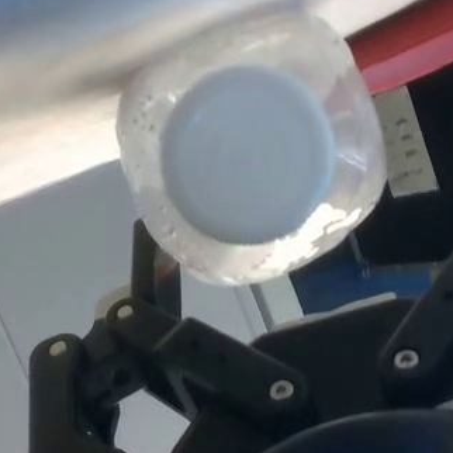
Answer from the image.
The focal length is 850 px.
From where the picture was taken, the white cap is about 5.7 inches away.
From the image, the width of the white cap is estimated at 1.2 inches.
